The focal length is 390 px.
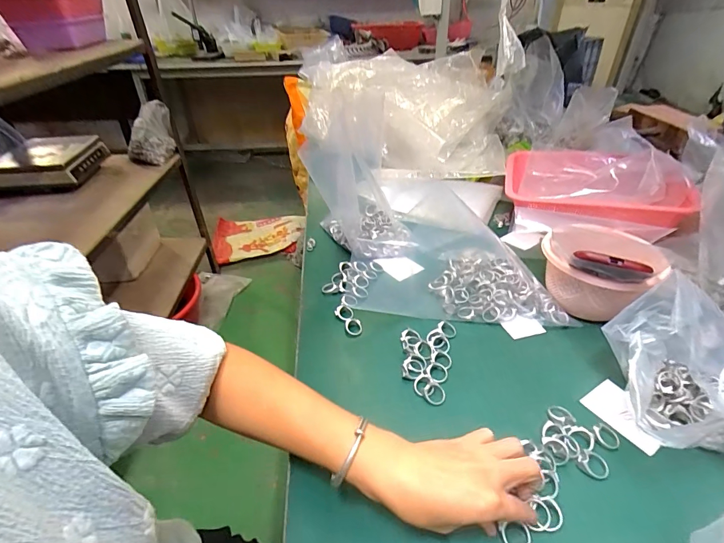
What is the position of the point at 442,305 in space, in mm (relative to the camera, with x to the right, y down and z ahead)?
(116, 49, 564)

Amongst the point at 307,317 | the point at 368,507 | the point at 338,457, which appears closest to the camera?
the point at 338,457

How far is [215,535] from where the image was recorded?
450 millimetres

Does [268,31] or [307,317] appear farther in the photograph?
[268,31]

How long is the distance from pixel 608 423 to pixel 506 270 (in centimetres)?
24.8

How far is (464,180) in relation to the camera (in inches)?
33.12

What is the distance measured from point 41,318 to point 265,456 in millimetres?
1050

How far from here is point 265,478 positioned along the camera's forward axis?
108.8 cm

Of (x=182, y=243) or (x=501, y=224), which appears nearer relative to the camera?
(x=501, y=224)

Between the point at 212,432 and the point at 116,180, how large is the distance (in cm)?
97.1

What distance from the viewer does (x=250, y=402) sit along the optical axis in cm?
33.5

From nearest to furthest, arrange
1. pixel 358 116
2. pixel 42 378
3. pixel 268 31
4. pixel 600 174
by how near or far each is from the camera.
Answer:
pixel 42 378, pixel 600 174, pixel 358 116, pixel 268 31

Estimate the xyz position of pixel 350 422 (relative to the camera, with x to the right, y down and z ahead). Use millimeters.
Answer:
(-9, 128, 332)

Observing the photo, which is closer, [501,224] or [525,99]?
[501,224]

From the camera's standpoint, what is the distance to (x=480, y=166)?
80.3cm

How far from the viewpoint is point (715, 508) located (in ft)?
1.107

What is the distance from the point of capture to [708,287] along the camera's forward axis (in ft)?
1.686

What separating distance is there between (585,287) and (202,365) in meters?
0.456

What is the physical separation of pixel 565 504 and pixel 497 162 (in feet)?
2.082

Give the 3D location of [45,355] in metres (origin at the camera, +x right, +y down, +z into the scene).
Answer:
(-0.163, 0.043, 0.202)

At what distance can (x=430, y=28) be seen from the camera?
2240mm

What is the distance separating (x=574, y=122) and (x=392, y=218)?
1.729 feet

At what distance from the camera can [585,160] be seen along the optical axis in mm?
772
